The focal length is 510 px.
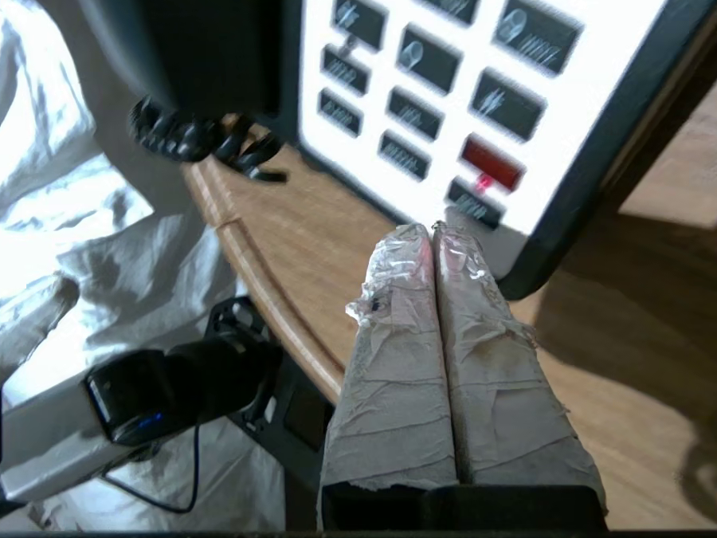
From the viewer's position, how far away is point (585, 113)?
0.291ft

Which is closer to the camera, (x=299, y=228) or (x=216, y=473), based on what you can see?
(x=299, y=228)

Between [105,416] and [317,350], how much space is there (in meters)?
0.28

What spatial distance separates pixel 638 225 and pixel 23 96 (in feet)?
1.68

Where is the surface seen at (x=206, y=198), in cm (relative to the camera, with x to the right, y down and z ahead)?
(-6.8, -3.2, 23.5)

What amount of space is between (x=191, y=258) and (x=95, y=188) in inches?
7.99

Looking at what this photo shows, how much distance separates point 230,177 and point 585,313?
0.513 feet

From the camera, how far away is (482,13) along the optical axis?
0.09 meters

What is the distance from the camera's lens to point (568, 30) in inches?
3.26

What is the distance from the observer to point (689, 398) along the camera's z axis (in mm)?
139

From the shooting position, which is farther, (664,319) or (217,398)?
(217,398)

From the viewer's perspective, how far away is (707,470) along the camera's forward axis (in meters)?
0.14

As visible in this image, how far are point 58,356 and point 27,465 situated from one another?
294 millimetres

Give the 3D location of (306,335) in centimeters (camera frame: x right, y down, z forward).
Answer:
(-2.4, 3.1, 23.9)

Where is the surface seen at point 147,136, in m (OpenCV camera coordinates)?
(-0.088, -0.055, 0.218)

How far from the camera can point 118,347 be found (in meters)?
0.66

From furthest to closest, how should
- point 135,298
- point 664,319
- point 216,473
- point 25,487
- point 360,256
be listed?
point 216,473
point 135,298
point 25,487
point 360,256
point 664,319

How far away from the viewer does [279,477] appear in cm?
104.9

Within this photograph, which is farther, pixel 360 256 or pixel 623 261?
pixel 360 256

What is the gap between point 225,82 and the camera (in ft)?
0.45

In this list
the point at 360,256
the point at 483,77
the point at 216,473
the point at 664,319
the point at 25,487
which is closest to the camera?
the point at 483,77

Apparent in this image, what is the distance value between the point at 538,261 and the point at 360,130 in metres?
0.06

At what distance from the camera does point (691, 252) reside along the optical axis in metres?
0.12
